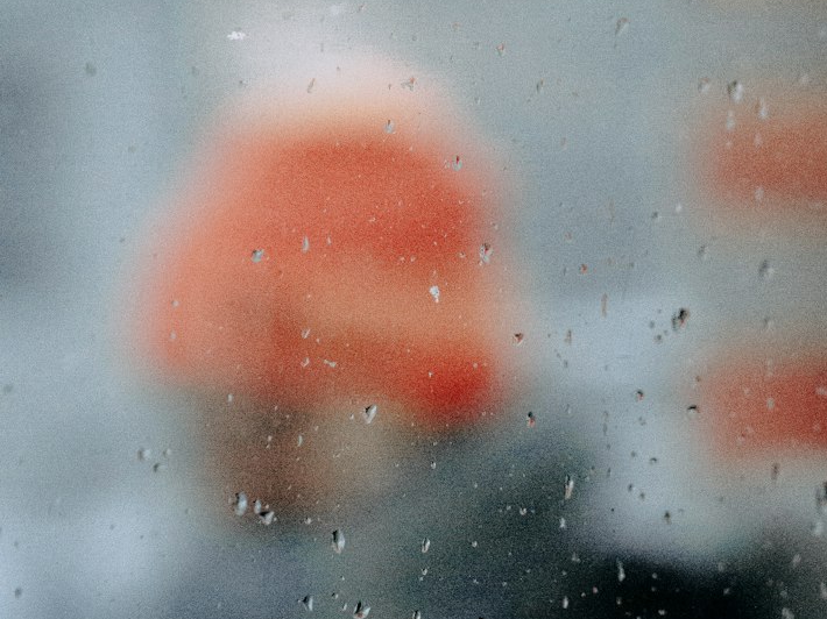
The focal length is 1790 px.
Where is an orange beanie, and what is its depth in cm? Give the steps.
Location: (334, 257)
Edges: (149, 264), (495, 254)
Apparent size = √((495 − 149)² + (264 − 254)²) = 346 px
True size ≈ 23.0 cm
Distance from the camera = focal length × true size / apparent size = 1790 × 23.0 / 346 = 119.0 cm
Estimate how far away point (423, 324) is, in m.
1.184
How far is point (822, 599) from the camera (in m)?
1.087
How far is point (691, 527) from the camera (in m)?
1.122
